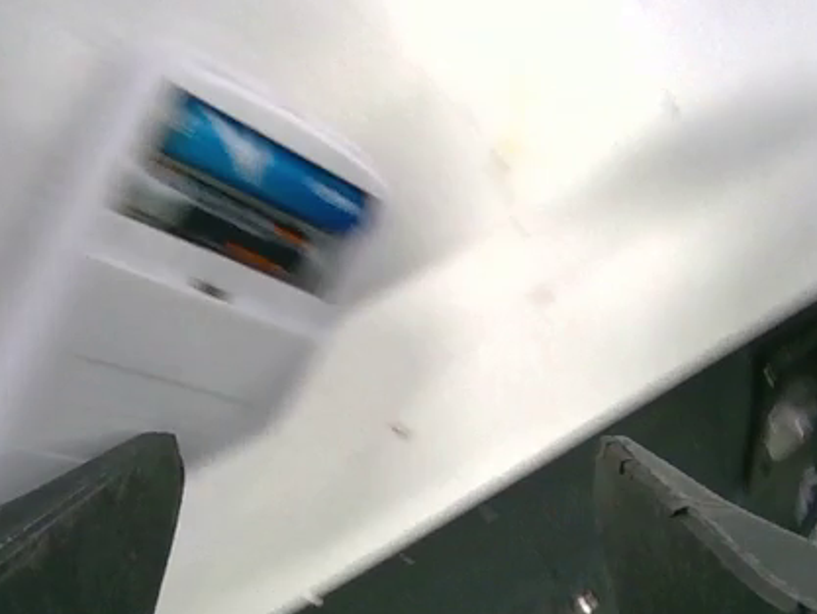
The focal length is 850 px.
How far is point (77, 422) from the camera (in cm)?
13.9
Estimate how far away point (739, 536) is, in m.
0.095
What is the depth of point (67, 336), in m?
0.130
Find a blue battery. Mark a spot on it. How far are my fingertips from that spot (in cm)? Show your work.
Where the fingertips would meet: pixel (381, 448), depth ≈ 14.9 cm
Blue battery: pixel (210, 144), depth ≈ 13.3 cm
Ahead = object depth − fingertip depth = 13.3 − 14.9 = -1.6 cm
Right of the fingertips ≈ -2.6 cm
Down from the fingertips ≈ -4.9 cm
Straight-line distance = √(ahead² + right² + down²) = √((-1.6)² + (-2.6)² + (-4.9)²) = 5.8 cm
